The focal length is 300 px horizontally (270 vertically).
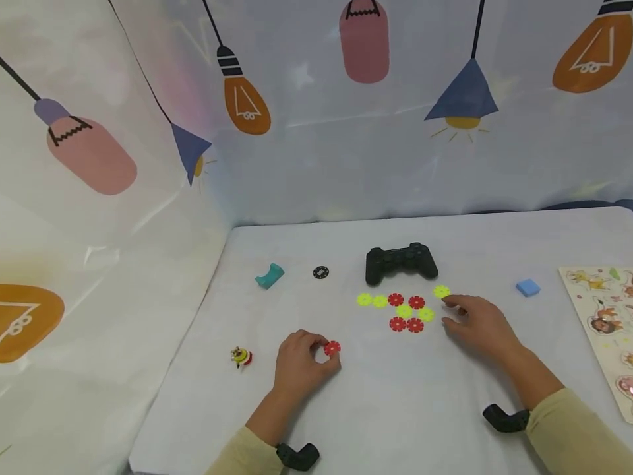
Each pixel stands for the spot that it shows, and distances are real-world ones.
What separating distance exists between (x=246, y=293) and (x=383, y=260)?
1.070 feet

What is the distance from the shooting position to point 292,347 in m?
0.523

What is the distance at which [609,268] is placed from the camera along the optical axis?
1.808 ft

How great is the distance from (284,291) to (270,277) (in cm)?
5.2

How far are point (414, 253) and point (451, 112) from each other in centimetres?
31.3

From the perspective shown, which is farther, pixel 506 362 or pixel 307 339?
pixel 307 339

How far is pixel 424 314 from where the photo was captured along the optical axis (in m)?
0.585

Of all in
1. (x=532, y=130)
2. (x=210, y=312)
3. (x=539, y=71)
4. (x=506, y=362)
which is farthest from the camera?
(x=210, y=312)

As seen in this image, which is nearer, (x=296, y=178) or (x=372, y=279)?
(x=372, y=279)

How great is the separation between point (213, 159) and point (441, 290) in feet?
2.000

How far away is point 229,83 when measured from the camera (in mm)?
585

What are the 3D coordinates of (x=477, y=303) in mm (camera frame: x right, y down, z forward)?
(271, 124, 488)

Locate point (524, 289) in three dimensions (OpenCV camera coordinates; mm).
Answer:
(405, 112, 558)

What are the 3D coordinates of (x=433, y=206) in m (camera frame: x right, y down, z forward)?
(0.304, -0.089, 0.764)

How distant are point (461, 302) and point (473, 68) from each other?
44.7 cm

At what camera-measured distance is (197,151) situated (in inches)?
25.85

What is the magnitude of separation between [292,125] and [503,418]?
65.6 cm

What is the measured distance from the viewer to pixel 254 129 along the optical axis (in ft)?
2.102

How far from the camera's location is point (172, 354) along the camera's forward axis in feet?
2.060

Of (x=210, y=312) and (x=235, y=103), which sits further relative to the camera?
(x=210, y=312)

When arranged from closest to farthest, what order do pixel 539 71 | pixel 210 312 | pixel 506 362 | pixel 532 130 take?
pixel 506 362 → pixel 539 71 → pixel 532 130 → pixel 210 312

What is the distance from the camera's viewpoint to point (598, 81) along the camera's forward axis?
48.2 centimetres

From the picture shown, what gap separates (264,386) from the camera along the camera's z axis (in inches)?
22.02
